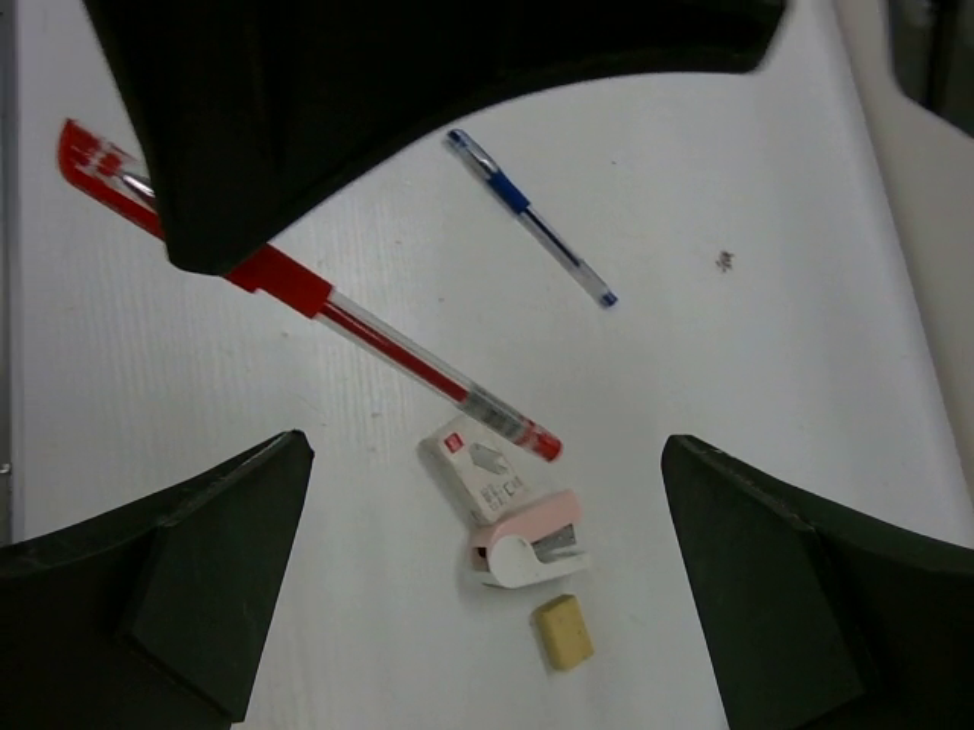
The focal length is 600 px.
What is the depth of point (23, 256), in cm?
25.2
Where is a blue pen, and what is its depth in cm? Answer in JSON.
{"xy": [533, 221], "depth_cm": 37.7}
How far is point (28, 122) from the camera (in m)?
0.264
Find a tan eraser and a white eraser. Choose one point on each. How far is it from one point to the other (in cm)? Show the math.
Tan eraser: at (562, 631), depth ≈ 31.2 cm
White eraser: at (477, 463), depth ≈ 30.8 cm
Gap in the image plane ≈ 10.0 cm
Depth gap = 31.2 - 30.8 = 0.4 cm
Total distance = sqrt(gap in the image plane^2 + depth gap^2) = sqrt(10.0^2 + 0.4^2) = 10.0 cm
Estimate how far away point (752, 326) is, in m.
0.455
